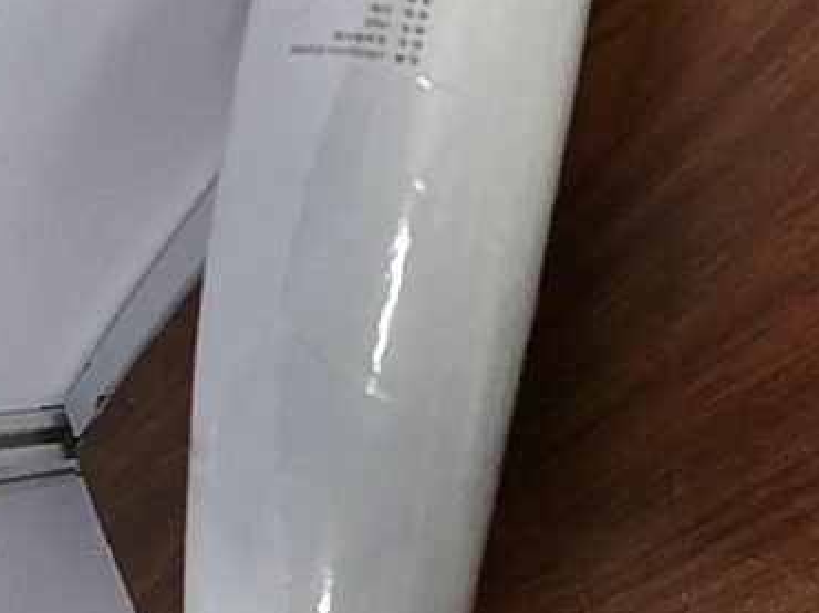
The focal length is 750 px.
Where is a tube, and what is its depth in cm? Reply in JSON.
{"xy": [408, 74], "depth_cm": 11.2}
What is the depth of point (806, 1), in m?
0.13
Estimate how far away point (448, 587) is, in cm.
13.6
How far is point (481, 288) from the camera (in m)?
0.12
